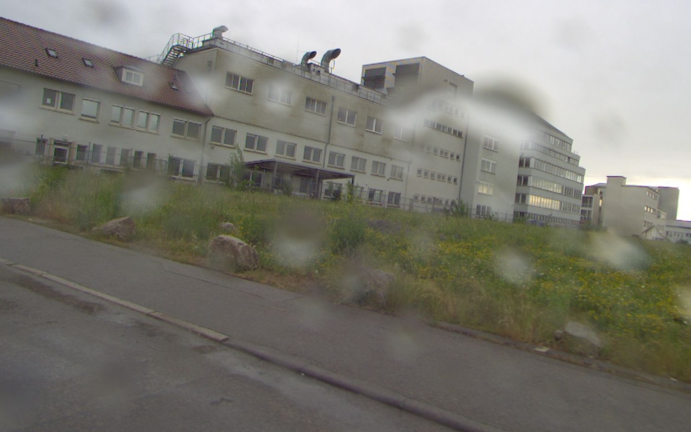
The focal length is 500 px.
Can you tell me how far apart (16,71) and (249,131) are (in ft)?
59.2

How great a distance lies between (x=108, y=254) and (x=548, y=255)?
11.2 metres

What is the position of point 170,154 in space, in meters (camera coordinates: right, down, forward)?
(-14.30, -4.92, 41.45)

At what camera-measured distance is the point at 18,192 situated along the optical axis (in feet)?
50.3

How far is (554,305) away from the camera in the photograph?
645cm

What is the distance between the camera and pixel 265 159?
47903 millimetres

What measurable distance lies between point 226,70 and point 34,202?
1308 inches

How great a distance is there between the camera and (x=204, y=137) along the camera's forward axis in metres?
43.3

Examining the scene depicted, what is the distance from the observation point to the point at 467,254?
38.5 ft

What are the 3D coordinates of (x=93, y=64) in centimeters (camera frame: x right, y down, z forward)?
(-1946, -1127, 3912)

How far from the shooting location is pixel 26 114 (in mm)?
34305

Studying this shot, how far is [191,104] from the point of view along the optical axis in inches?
1679

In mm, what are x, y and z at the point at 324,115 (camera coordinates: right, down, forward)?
(-2189, -10295, 52678)

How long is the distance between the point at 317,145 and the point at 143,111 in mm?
18149

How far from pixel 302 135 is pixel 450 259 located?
1672 inches

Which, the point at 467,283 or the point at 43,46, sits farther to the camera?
the point at 43,46

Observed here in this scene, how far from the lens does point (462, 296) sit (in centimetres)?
748

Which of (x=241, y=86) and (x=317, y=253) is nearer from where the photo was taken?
(x=317, y=253)

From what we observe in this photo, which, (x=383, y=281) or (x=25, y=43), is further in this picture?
(x=25, y=43)

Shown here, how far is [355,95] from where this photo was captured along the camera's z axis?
193 ft

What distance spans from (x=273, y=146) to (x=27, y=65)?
67.1ft

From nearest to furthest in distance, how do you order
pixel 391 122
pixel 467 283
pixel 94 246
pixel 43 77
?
pixel 467 283 → pixel 94 246 → pixel 43 77 → pixel 391 122

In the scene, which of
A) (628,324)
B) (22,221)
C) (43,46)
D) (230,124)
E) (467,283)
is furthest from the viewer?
(230,124)
